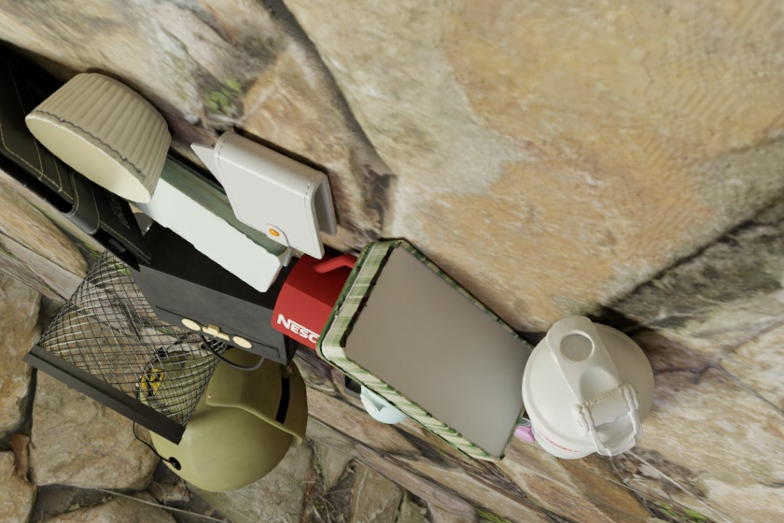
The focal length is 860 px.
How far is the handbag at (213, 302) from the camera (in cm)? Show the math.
Edges: (138, 286), (296, 343)
True size across the line of sight ≈ 19.0 cm
Apparent size = √((296 - 138)² + (343 - 286)²) = 168 px
Distance = focal length · true size / apparent size = 860 · 19.0 / 168 = 97.3 cm
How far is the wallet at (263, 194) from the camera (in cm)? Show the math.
Edges: (191, 148), (335, 215)
True size across the line of sight ≈ 12.9 cm
Apparent size = √((335 - 191)² + (215 - 148)²) = 159 px
Distance = focal length · true size / apparent size = 860 · 12.9 / 159 = 69.8 cm
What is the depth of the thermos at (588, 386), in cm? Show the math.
Edges: (576, 315), (576, 459)
True size across the line of sight ≈ 11.8 cm
Apparent size = 459 - 315 = 144 px
Distance = focal length · true size / apparent size = 860 · 11.8 / 144 = 70.5 cm
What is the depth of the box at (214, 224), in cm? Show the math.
Edges: (158, 178), (285, 265)
True size across the line of sight ≈ 14.4 cm
Apparent size = √((285 - 158)² + (265 - 178)²) = 154 px
Distance = focal length · true size / apparent size = 860 · 14.4 / 154 = 80.4 cm
